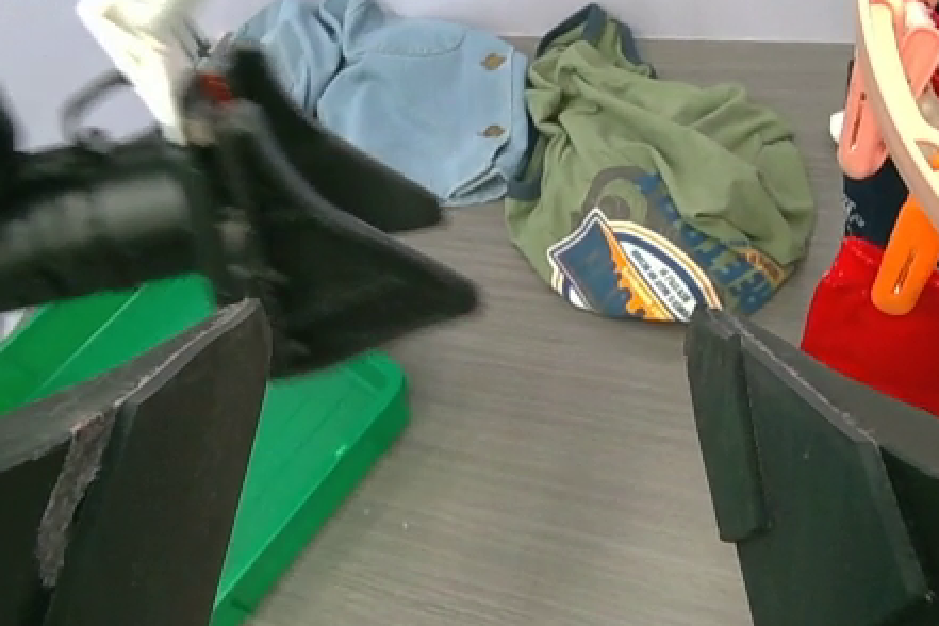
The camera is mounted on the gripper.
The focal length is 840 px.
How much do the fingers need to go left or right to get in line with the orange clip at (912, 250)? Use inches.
right 5.3
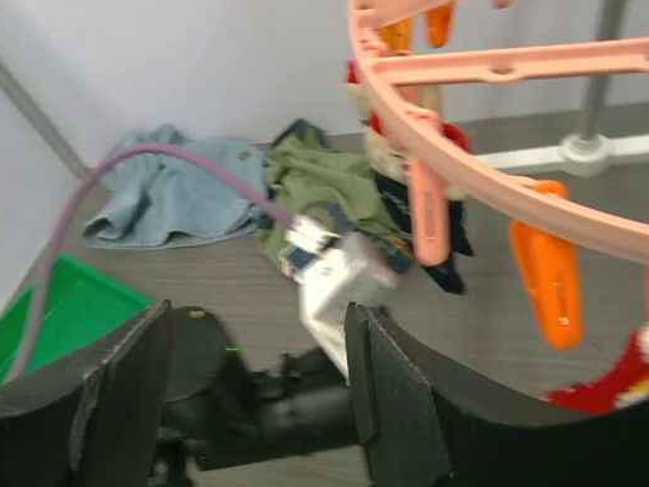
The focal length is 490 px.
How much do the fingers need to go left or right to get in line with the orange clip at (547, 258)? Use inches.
right 4.6
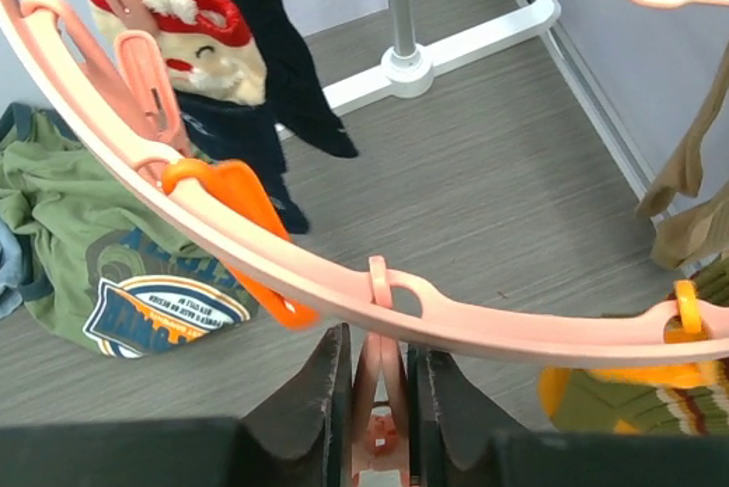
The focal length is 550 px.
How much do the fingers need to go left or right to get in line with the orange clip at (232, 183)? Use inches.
left 1.4
